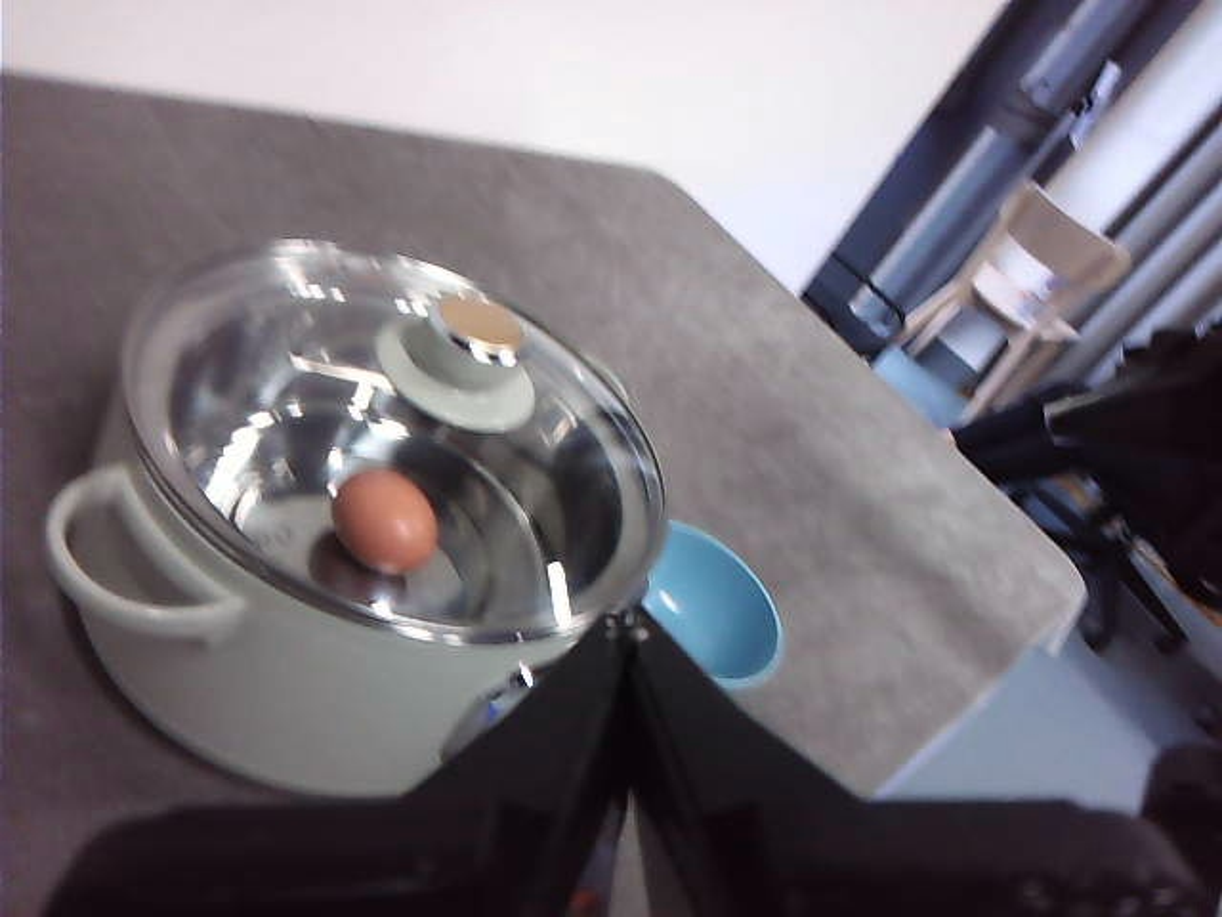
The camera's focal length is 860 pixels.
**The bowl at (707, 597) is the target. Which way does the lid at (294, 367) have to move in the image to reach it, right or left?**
Right.

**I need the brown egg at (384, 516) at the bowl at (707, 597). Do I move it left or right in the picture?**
Right.

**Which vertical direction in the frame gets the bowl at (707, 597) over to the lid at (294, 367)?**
Up.

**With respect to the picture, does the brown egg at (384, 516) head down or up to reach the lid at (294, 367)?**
Up.

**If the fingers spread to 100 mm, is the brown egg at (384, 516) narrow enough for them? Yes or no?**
Yes.

